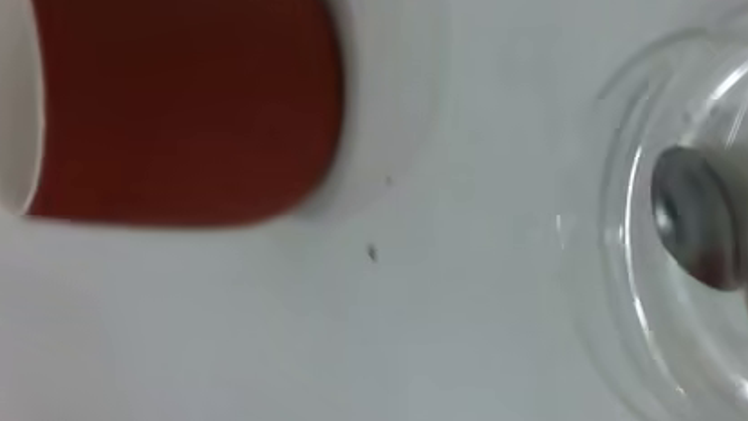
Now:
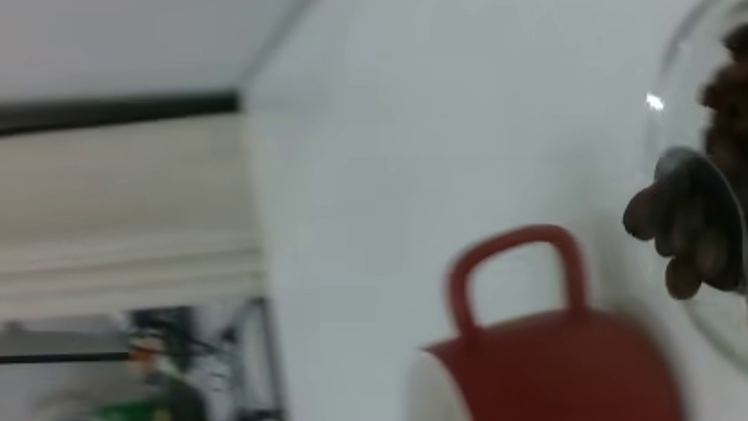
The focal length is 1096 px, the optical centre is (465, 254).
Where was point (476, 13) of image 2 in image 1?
out of view
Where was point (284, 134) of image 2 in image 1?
out of view
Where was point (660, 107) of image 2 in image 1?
out of view
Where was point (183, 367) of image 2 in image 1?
out of view
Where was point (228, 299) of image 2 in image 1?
out of view
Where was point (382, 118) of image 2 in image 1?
out of view
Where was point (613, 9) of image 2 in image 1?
out of view
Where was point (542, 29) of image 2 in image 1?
out of view
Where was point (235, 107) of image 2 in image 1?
out of view
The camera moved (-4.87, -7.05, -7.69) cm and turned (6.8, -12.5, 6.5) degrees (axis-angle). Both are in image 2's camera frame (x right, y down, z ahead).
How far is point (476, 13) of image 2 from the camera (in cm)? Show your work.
Same point in image 1: out of view, so can't triangulate
Depth by eye ≈ 52.7 cm
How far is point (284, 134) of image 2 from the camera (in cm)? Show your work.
Same point in image 1: out of view, so can't triangulate
Depth by eye ≈ 88.0 cm
